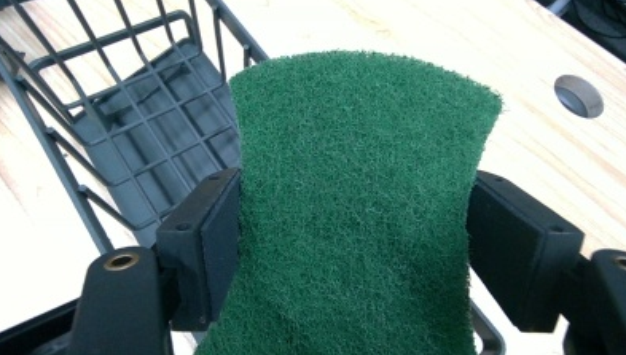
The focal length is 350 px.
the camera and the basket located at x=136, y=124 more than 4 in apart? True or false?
True
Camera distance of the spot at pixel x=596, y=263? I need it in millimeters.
The depth is 61 mm.
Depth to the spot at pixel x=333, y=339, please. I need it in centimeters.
About 8.3 cm.
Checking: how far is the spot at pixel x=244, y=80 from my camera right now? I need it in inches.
That's 3.5 in.
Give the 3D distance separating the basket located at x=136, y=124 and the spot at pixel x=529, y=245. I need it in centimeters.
Around 19.2 cm, point to point.
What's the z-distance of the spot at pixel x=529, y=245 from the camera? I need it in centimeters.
The spot at pixel x=529, y=245 sits about 6.8 cm away.
